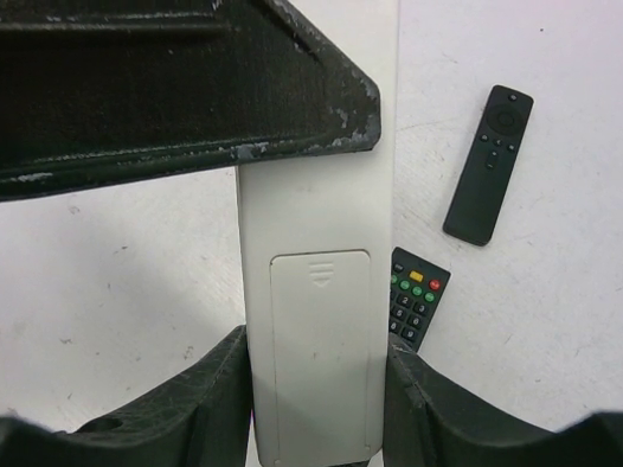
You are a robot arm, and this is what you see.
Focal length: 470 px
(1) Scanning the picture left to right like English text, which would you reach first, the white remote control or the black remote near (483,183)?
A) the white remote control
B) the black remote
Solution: A
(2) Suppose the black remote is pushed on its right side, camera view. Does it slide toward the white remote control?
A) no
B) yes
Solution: B
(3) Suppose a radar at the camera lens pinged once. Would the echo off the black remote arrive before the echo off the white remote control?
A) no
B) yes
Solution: A
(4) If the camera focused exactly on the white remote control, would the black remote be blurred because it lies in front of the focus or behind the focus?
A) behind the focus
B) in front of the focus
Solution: A
